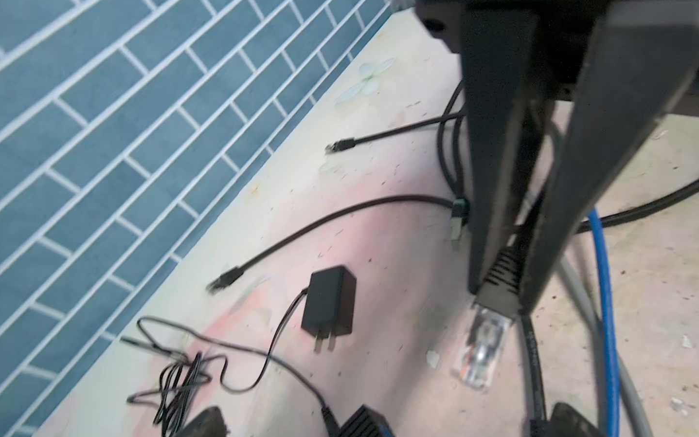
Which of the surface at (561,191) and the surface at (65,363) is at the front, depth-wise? the surface at (561,191)
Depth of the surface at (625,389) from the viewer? 151mm
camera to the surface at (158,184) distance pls 492mm
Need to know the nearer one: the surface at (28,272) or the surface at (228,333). the surface at (228,333)
